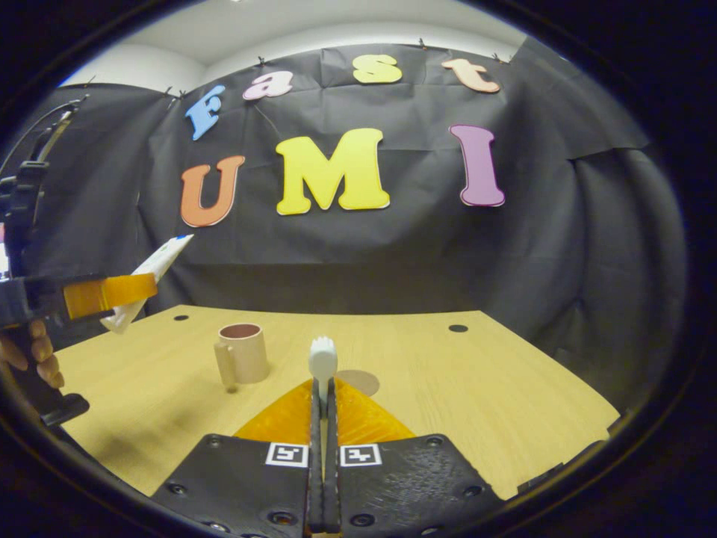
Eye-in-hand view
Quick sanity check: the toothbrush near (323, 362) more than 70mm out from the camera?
yes
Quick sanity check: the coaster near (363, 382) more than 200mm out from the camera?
yes
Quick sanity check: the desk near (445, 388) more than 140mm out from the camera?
yes
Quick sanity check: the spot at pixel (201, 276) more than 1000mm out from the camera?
no
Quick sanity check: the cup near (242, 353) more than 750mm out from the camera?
no
